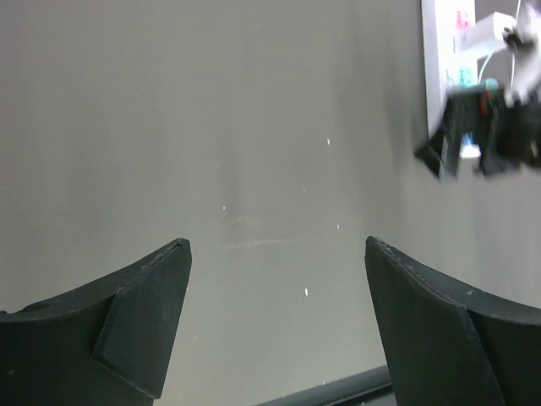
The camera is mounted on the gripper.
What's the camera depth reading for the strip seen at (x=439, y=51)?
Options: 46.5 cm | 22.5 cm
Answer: 46.5 cm
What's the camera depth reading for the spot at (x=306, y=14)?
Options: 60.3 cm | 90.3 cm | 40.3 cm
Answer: 40.3 cm
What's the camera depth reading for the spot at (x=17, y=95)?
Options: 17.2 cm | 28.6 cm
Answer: 28.6 cm
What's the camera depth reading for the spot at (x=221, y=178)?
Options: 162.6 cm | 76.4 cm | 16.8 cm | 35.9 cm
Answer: 35.9 cm
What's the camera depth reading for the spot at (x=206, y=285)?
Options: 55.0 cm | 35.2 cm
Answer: 35.2 cm
